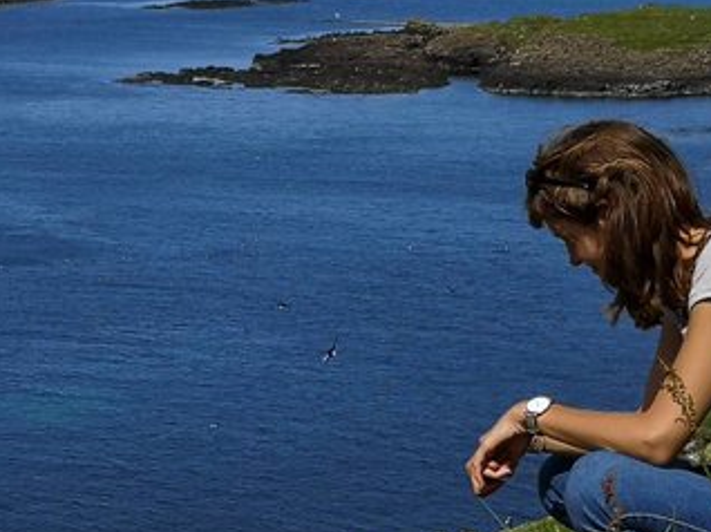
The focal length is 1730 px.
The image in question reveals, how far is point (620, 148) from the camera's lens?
6803 mm

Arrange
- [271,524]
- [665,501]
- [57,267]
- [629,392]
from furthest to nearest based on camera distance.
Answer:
[57,267], [629,392], [271,524], [665,501]

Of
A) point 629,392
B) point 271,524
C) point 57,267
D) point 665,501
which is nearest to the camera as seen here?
point 665,501

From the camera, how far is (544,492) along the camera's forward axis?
6971 millimetres

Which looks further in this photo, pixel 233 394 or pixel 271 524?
pixel 233 394

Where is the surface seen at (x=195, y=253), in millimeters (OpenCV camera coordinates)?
(-5840, -449, 62908)

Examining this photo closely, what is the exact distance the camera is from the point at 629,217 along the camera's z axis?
6816 mm

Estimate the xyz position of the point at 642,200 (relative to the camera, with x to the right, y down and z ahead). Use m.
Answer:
(1.11, -0.25, 6.80)

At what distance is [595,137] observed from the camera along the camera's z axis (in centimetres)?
684

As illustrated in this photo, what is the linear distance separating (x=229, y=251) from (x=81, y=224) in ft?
26.6

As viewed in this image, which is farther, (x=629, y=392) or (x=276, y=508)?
(x=629, y=392)

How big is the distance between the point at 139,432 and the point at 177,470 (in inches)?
130

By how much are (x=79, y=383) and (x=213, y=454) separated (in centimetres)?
774

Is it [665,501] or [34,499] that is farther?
[34,499]

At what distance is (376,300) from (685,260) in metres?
48.9

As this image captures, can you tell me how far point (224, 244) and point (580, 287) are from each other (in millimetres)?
14362

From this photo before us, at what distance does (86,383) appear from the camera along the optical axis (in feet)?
154

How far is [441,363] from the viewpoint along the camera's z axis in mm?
48125

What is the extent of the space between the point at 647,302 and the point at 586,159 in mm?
637

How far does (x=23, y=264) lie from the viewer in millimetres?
61576

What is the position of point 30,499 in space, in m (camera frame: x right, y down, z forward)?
(-7.23, 5.19, 37.84)

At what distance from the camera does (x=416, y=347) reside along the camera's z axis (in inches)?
1963

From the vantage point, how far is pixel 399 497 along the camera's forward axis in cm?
3735
